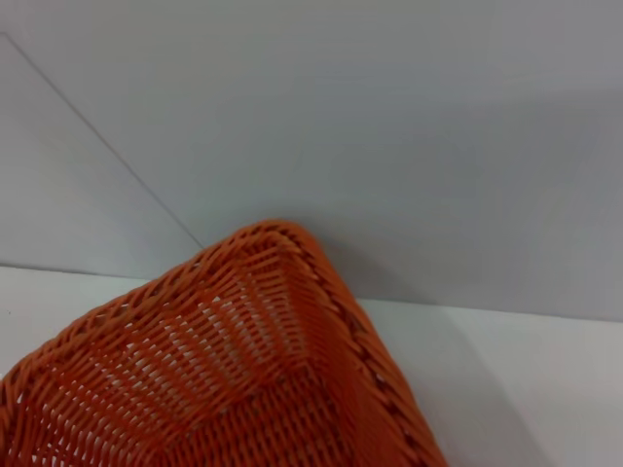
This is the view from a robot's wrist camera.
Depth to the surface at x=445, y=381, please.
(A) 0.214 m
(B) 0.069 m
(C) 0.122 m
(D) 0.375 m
D
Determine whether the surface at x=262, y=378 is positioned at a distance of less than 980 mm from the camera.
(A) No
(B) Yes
B
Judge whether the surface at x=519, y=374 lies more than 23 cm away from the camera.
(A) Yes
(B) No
A
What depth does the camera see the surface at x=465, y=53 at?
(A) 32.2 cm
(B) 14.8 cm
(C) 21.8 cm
C
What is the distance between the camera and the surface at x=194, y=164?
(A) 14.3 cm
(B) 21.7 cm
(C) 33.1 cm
C
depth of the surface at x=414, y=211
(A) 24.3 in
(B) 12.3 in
B
